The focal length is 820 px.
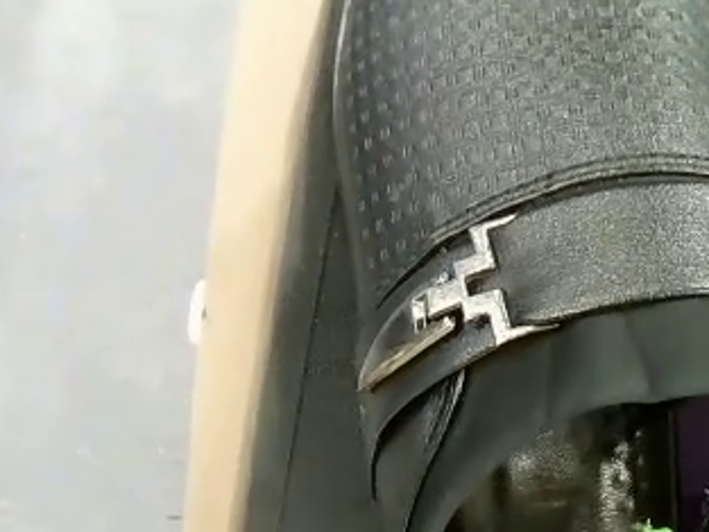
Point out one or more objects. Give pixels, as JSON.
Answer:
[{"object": "glossy black leather shoe", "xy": [556, 116]}]

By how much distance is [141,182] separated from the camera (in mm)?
1167

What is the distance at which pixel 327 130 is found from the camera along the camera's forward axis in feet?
0.667

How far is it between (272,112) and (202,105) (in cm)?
96.7

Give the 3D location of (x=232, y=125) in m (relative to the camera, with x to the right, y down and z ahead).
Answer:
(-0.040, -0.046, 0.264)

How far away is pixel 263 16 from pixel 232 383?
120 mm

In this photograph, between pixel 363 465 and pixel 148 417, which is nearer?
pixel 363 465

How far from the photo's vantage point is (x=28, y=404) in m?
1.121

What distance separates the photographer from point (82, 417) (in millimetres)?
1127

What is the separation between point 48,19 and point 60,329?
0.480 metres

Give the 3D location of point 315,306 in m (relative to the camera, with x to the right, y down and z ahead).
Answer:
(-0.010, 0.010, 0.209)

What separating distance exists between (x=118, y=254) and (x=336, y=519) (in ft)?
3.273

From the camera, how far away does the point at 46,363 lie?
3.705 ft

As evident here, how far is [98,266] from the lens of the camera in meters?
1.150

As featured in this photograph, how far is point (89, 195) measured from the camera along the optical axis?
1.158m

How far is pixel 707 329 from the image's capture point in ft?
0.349
